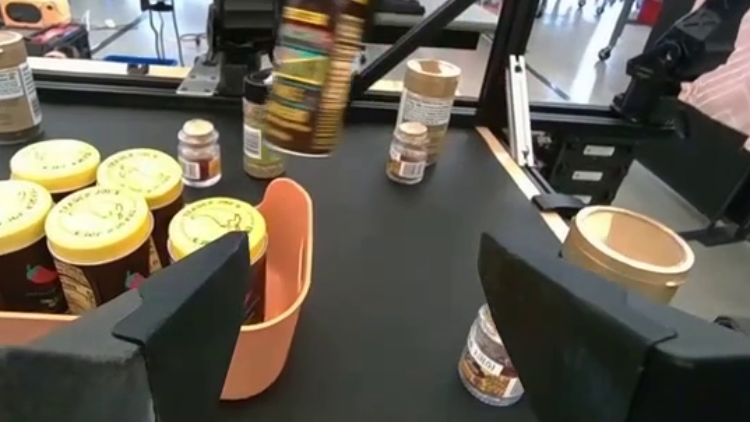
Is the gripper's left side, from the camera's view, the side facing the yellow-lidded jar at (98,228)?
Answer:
yes
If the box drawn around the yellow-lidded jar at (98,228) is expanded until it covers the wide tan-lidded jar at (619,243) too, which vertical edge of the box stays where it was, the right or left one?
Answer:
left
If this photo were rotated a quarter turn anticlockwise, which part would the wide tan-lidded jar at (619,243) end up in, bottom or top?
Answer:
top
